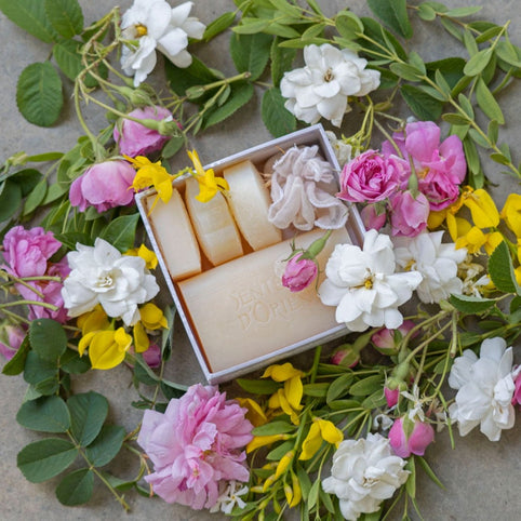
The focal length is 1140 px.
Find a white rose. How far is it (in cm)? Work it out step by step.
Pixel: (107, 282)
Edges: (70, 274), (156, 294)
Apparent size = sqrt((156 - 70)^2 + (294 - 274)^2) = 88 px
True size: about 5.2 cm
Distance from the camera = focal length * true size / apparent size = 1140 * 5.2 / 88 = 67.4 cm
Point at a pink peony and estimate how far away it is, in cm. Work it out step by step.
Pixel: (196, 446)
Edges: (172, 502), (218, 391)
Apparent size = sqrt((218 - 172)^2 + (502 - 391)^2) = 120 px
True size: about 7.1 cm
Distance from the camera = focal length * true size / apparent size = 1140 * 7.1 / 120 = 67.5 cm
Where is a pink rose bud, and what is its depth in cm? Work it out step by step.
Pixel: (104, 186)
Edges: (70, 199), (135, 173)
Apparent size = sqrt((135 - 70)^2 + (199 - 173)^2) = 70 px
True size: about 4.2 cm
Distance from the camera = focal length * true size / apparent size = 1140 * 4.2 / 70 = 68.4 cm
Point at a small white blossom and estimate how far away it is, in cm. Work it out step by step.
Pixel: (483, 389)
Edges: (481, 431), (488, 338)
Apparent size = sqrt((488 - 481)^2 + (431 - 338)^2) = 93 px
True size: about 5.5 cm
Distance from the camera = focal length * true size / apparent size = 1140 * 5.5 / 93 = 67.4 cm
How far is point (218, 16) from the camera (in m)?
0.732
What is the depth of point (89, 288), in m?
0.674
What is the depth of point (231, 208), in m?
0.682
